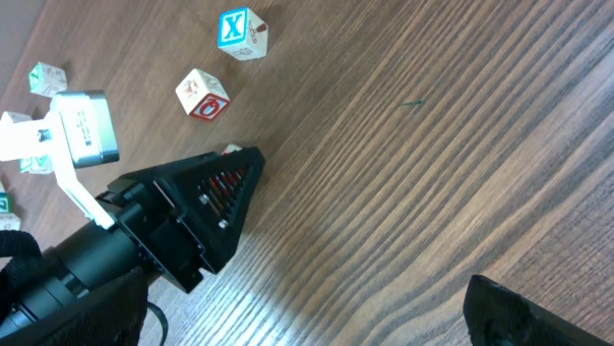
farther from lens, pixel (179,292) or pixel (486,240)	Pixel (179,292)
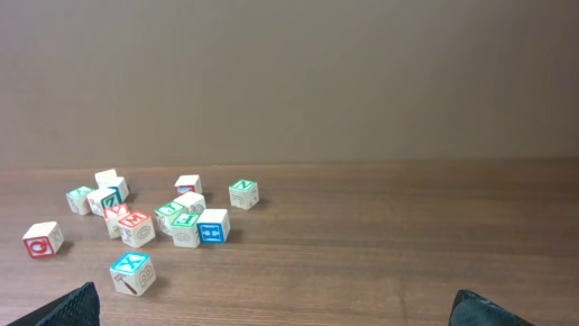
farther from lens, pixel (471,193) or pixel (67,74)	Pixel (67,74)
